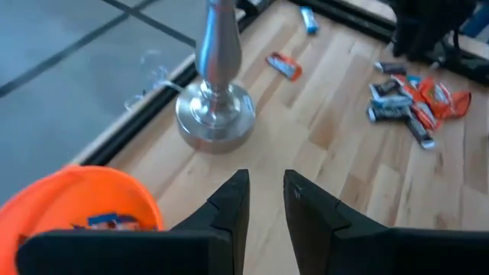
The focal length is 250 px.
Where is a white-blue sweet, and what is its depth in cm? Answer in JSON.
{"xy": [111, 221], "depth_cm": 28.0}
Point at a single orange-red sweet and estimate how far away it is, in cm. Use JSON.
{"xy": [284, 66], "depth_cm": 50.1}
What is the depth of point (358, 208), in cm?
37.3
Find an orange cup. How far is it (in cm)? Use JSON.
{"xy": [77, 206], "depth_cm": 26.2}
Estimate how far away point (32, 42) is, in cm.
166.9
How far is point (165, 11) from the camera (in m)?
2.018
